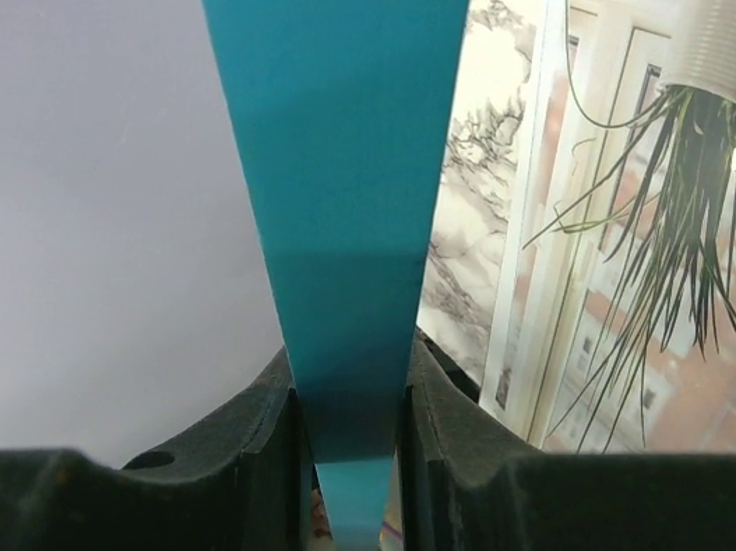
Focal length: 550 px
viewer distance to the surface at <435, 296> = 472 millimeters
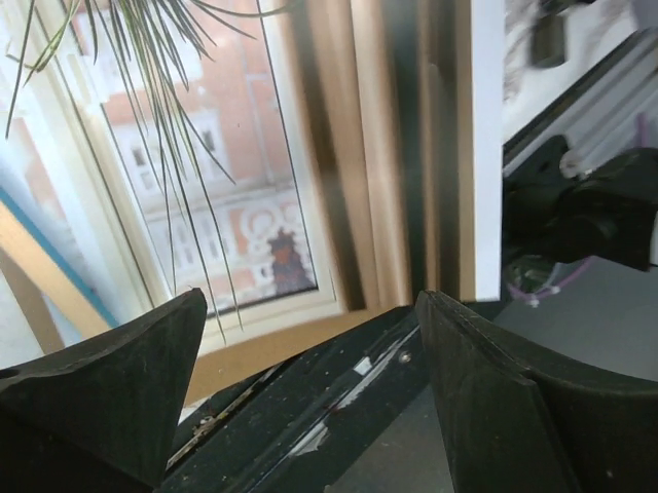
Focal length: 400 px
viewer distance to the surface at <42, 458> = 65 millimeters
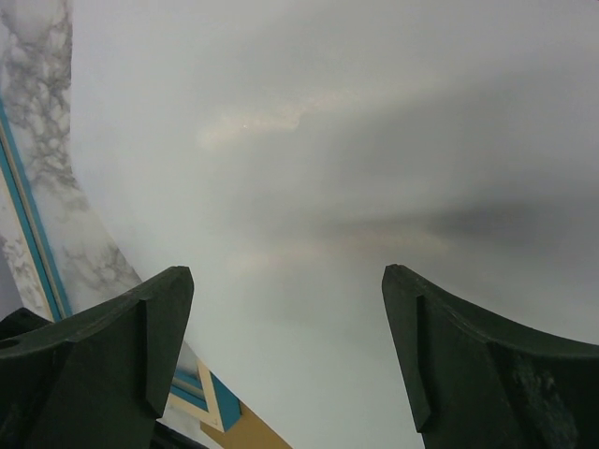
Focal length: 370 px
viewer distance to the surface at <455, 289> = 176 millimeters
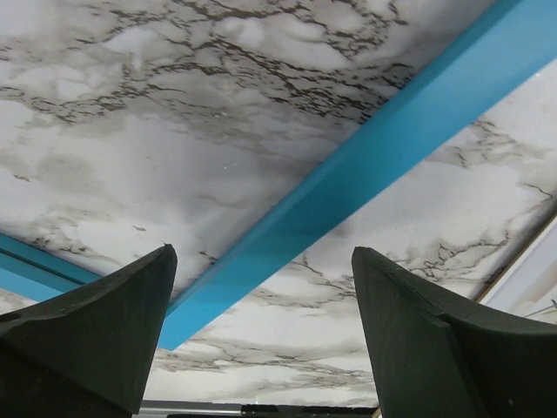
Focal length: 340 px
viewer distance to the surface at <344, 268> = 178 millimeters
